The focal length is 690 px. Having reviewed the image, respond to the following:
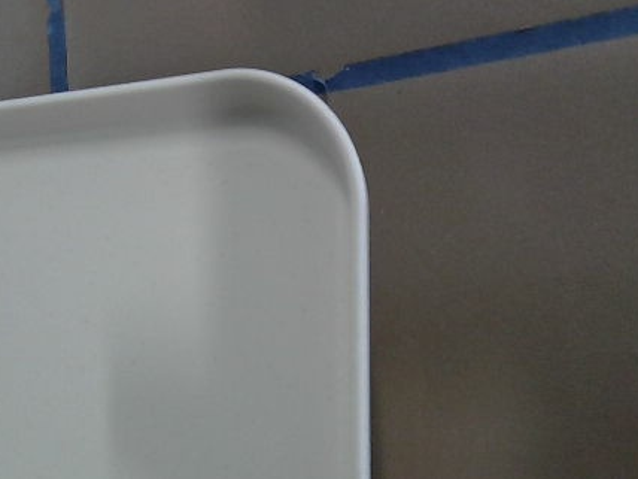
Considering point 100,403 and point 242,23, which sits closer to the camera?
point 100,403

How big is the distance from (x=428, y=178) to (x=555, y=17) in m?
0.070

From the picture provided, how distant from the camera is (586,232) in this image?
0.780 ft

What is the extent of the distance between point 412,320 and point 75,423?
4.81 inches

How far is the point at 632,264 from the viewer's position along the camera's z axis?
232 millimetres

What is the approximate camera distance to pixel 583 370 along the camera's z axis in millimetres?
235

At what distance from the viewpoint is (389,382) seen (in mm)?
257

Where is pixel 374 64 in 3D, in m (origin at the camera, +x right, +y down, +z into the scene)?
(0.021, -0.067, 0.269)

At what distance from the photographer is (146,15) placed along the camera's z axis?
309mm

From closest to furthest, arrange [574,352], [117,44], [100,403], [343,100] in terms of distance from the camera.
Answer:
1. [100,403]
2. [574,352]
3. [343,100]
4. [117,44]

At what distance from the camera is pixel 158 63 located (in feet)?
0.999

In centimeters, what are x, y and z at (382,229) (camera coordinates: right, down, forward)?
(2.4, -0.4, 26.2)

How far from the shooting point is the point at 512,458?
0.241 meters

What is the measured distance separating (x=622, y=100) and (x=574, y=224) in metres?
0.044

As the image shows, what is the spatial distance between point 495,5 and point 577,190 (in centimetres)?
7.4

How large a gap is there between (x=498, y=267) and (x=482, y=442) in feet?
0.204

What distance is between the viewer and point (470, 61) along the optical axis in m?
0.256

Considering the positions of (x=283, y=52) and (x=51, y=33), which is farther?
(x=51, y=33)

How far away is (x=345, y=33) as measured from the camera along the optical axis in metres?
0.274

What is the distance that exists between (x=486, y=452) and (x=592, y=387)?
43 millimetres

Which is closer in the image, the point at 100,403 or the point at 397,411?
the point at 100,403

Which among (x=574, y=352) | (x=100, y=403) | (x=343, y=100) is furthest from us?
(x=343, y=100)

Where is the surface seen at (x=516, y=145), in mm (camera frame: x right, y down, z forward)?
(70, -33, 248)
